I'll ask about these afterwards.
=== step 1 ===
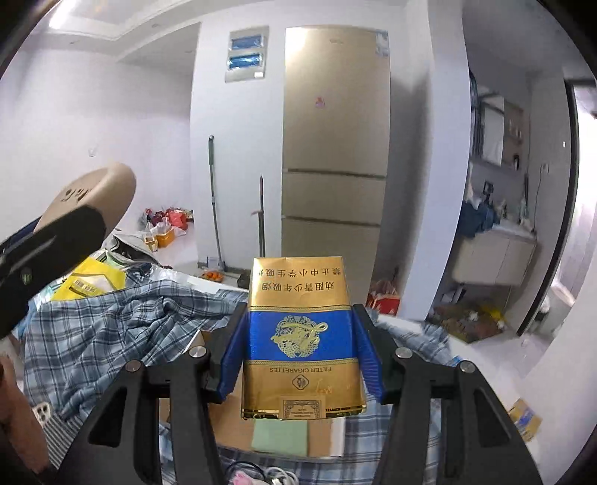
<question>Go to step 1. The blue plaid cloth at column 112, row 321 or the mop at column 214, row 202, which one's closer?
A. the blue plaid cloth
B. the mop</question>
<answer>A.</answer>
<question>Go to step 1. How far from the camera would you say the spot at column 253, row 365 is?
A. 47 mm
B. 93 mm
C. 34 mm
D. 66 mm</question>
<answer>B.</answer>
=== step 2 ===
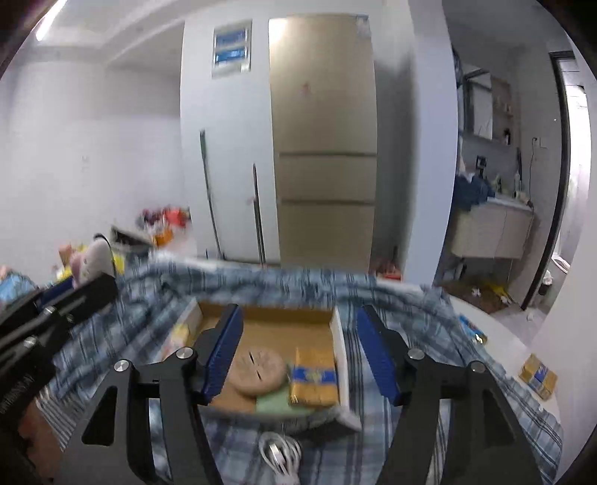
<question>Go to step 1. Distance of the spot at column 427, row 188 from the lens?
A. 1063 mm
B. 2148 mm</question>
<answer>A.</answer>
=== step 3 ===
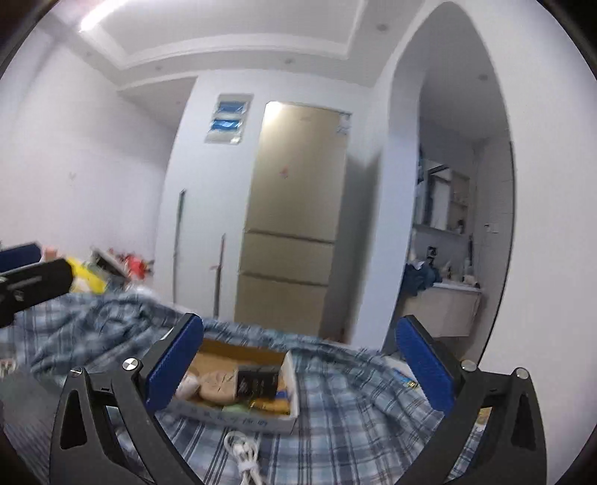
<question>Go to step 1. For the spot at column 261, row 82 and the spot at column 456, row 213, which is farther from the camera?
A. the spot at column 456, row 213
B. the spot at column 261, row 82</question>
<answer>B.</answer>
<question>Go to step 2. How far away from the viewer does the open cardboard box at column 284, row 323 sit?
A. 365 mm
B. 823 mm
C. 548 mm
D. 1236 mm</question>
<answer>A.</answer>
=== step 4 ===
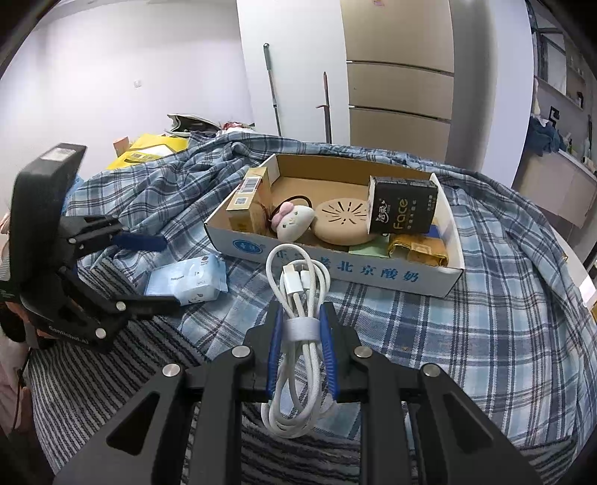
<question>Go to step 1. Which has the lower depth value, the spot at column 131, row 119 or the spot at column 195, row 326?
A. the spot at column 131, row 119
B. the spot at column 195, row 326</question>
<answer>B.</answer>
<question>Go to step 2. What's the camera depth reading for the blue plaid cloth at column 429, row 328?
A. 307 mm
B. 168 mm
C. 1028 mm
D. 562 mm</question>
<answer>A.</answer>
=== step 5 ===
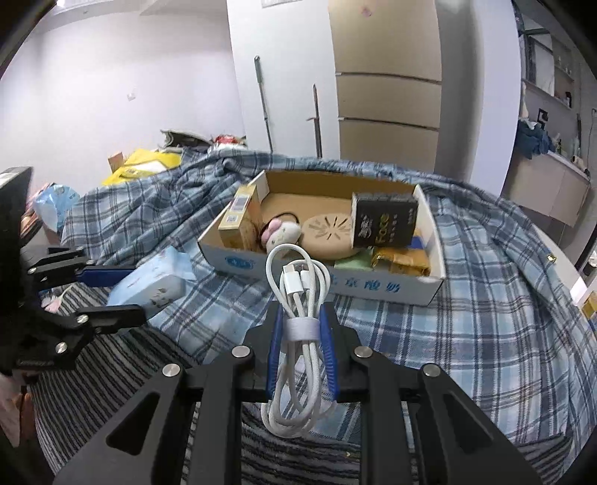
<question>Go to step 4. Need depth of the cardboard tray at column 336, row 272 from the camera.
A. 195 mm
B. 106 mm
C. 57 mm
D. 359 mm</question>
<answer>A.</answer>
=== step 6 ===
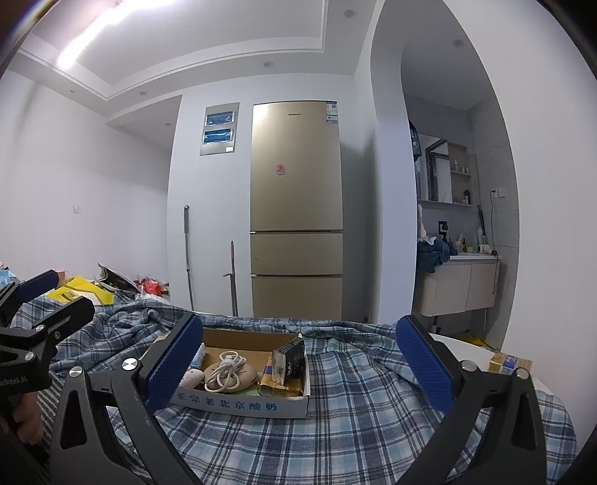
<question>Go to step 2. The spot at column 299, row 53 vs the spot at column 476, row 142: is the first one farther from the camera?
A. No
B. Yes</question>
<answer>A.</answer>
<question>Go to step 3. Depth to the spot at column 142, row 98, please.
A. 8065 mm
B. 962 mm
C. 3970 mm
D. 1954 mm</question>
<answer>D.</answer>
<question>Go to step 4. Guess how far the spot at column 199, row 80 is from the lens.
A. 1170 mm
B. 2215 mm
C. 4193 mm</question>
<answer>B.</answer>
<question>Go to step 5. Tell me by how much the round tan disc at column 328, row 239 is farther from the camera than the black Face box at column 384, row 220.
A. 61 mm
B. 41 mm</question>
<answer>B.</answer>
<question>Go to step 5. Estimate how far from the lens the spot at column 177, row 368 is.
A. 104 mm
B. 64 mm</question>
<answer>B.</answer>
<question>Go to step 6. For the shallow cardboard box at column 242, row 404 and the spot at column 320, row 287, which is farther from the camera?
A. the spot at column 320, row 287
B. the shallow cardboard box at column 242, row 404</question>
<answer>A.</answer>
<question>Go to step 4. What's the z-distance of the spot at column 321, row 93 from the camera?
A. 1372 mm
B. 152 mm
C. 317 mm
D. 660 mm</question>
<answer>A.</answer>
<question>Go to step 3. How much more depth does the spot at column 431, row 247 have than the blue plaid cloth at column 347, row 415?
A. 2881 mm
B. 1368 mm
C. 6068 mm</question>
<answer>B.</answer>
